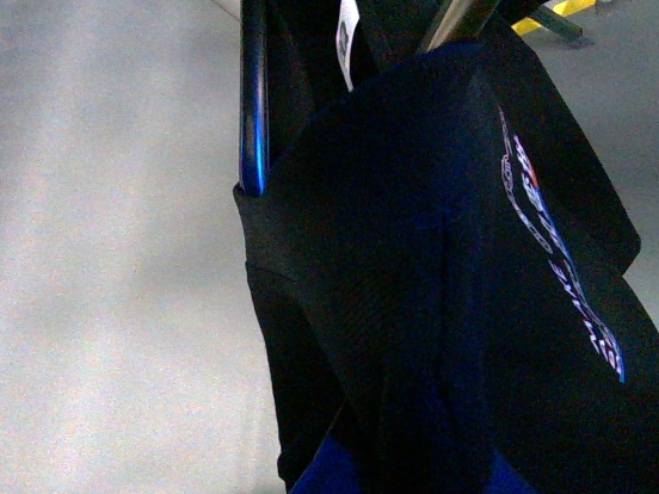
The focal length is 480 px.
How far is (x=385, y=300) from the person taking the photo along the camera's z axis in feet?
0.220

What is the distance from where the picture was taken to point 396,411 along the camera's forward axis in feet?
0.219

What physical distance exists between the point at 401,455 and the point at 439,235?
1.24 inches

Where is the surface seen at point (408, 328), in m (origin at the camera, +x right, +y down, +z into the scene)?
(0.011, 0.011, 0.066)

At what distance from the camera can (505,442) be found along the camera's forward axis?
0.125m

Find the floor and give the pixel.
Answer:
(79,271)

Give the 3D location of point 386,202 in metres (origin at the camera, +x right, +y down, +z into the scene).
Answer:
(0.008, -0.006, 0.069)

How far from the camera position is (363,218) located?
7.0 centimetres

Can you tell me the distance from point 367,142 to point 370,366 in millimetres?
33

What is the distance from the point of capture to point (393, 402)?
0.219ft

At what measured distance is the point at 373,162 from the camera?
0.070m

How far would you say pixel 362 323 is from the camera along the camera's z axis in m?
0.069

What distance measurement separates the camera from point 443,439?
0.066 metres
